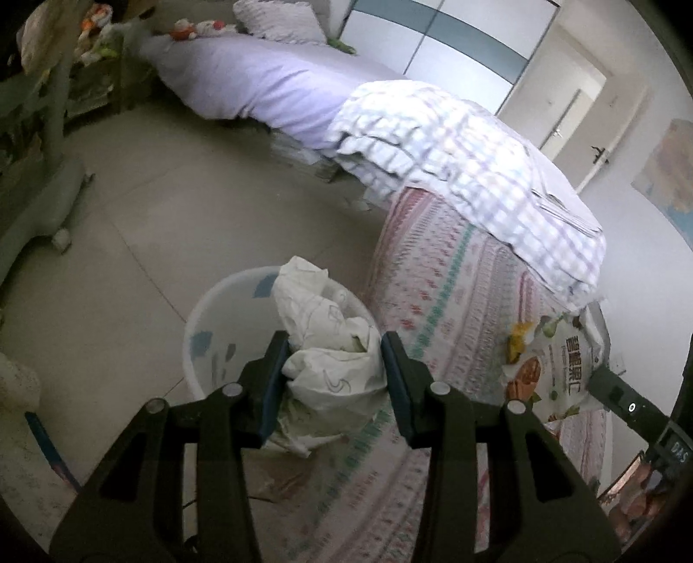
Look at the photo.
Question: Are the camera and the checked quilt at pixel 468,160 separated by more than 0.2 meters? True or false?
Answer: True

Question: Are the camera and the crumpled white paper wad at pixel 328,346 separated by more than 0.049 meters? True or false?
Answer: True

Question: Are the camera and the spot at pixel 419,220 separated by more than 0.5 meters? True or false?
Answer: False

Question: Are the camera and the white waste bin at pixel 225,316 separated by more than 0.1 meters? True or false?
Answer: True

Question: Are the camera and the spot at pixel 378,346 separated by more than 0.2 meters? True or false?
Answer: False

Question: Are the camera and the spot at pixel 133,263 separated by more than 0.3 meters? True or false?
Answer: True

